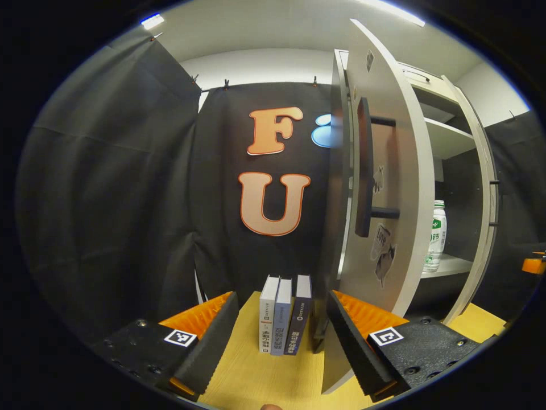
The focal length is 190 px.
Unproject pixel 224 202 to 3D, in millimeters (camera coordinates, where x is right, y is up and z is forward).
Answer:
(-231, 14, 842)

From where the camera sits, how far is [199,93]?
30.99 inches

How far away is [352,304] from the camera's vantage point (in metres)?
0.111

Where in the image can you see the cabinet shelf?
(447, 265)

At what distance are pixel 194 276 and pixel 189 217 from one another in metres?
0.333

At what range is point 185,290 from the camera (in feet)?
2.357

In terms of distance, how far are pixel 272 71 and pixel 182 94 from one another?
0.643 m

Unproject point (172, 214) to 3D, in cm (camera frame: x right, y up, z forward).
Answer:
(-43.6, -4.4, 69.9)

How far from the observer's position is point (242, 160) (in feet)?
2.705

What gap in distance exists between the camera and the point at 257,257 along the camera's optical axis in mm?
827

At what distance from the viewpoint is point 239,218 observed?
0.833 m

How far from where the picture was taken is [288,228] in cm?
79.8

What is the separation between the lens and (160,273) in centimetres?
61.0

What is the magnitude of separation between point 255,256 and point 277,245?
127mm

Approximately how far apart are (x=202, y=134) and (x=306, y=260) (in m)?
0.866
